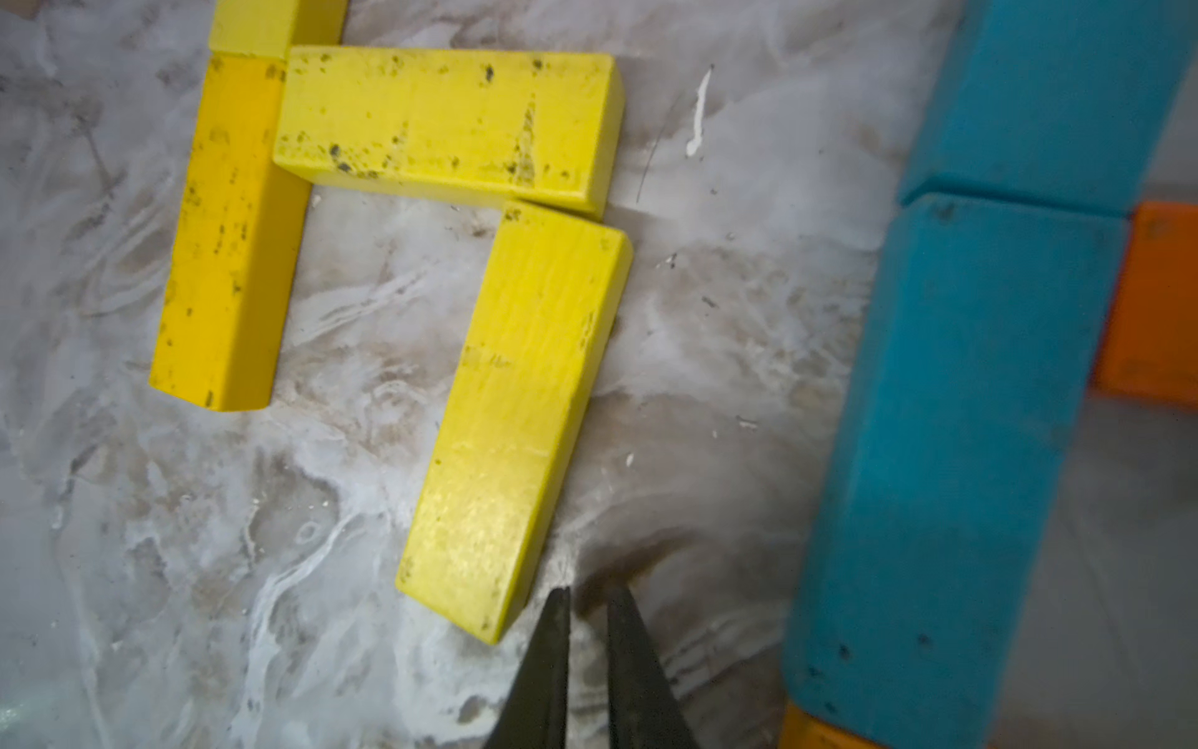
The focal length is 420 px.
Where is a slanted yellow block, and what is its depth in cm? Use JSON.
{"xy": [519, 414], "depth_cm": 9.2}
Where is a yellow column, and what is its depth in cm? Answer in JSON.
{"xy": [228, 246], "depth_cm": 11.4}
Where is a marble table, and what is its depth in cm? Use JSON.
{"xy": [131, 518], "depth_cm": 14.3}
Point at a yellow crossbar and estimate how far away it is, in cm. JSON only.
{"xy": [447, 123], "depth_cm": 9.8}
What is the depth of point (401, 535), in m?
0.115
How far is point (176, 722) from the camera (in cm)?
13.6
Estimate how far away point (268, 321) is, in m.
0.121
